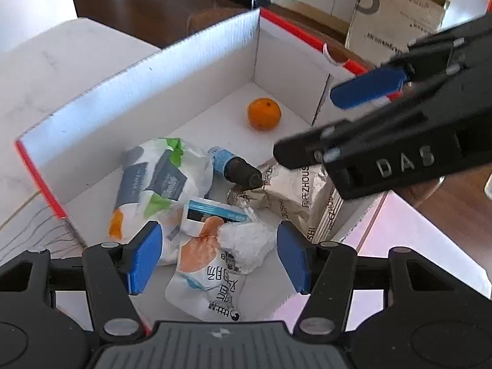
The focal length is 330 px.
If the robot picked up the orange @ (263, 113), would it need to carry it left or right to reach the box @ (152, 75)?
Left
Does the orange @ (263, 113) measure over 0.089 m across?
No
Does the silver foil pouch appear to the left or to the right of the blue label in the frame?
Right
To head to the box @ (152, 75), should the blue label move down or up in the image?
Up
